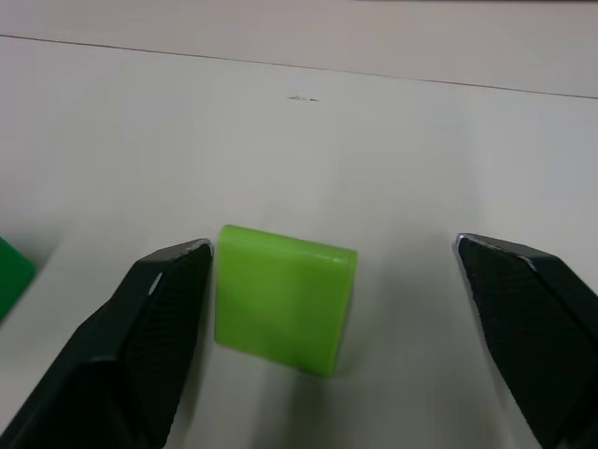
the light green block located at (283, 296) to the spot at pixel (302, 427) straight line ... 1.1 in
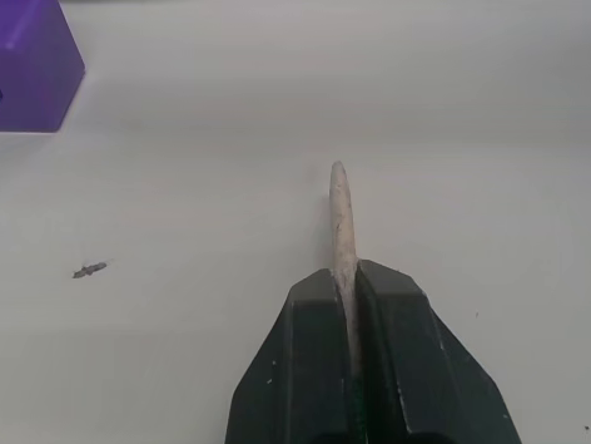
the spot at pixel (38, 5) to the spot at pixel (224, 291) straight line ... 3.6 in
